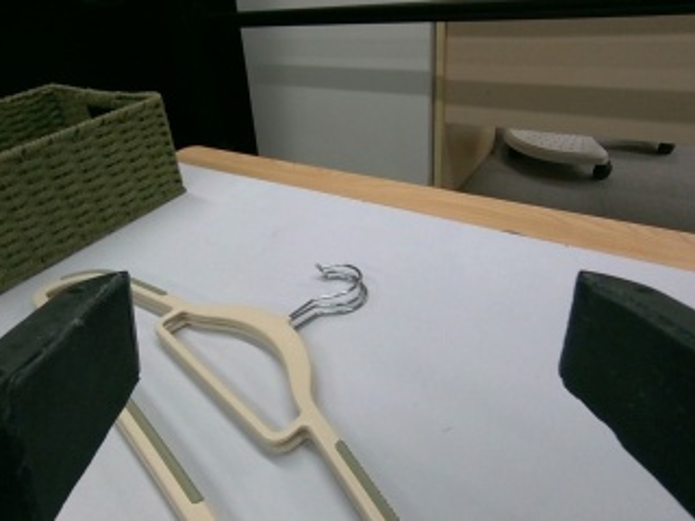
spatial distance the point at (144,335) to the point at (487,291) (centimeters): 27
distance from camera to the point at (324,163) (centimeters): 185
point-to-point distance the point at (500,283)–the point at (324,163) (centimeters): 154
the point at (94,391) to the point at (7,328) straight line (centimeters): 39
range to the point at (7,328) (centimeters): 37
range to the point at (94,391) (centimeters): 7
